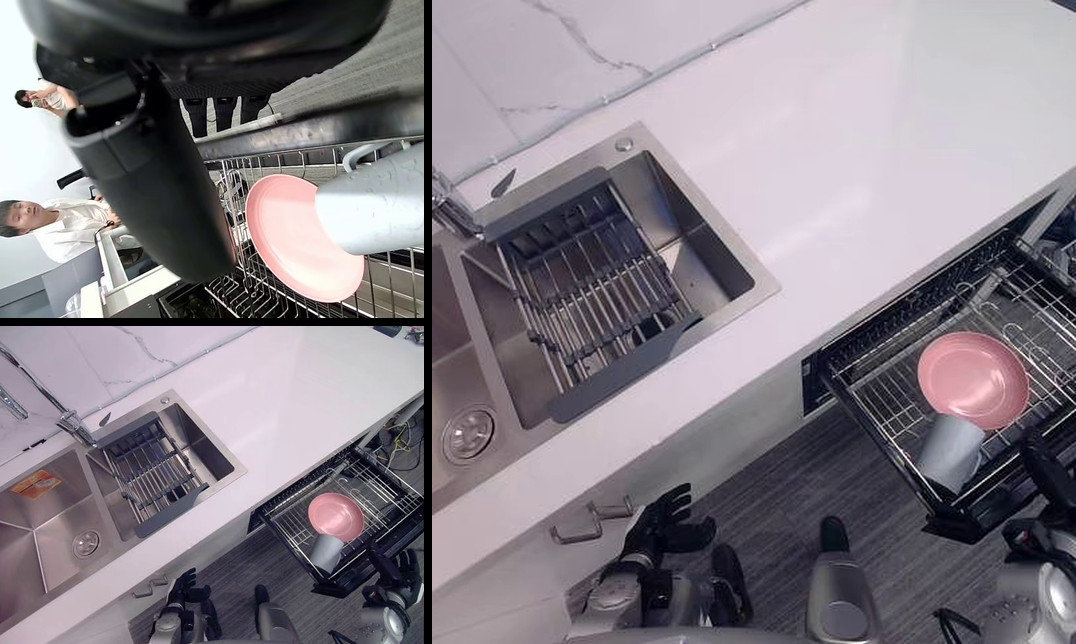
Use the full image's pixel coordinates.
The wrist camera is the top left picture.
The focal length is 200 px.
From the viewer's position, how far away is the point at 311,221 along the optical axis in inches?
11.89

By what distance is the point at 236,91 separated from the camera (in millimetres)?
75

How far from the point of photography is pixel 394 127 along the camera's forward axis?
0.369 feet

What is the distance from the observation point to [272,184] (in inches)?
12.65

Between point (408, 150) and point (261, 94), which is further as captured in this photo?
point (408, 150)

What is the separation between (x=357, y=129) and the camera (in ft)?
0.41

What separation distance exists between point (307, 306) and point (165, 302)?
31.4 centimetres

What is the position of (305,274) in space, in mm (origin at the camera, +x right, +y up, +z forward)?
(147, -185, 326)

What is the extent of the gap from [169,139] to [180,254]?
0.04m

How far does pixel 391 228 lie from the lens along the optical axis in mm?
148

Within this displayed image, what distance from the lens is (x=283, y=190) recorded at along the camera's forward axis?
315 mm

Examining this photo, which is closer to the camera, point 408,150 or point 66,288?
point 408,150

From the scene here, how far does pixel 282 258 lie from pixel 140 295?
0.38 meters

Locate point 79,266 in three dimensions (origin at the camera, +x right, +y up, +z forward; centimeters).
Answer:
(-62.3, -47.4, 90.5)

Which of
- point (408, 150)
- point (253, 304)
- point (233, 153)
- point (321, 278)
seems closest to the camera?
point (408, 150)

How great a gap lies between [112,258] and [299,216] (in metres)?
0.88

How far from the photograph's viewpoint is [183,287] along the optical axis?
515mm
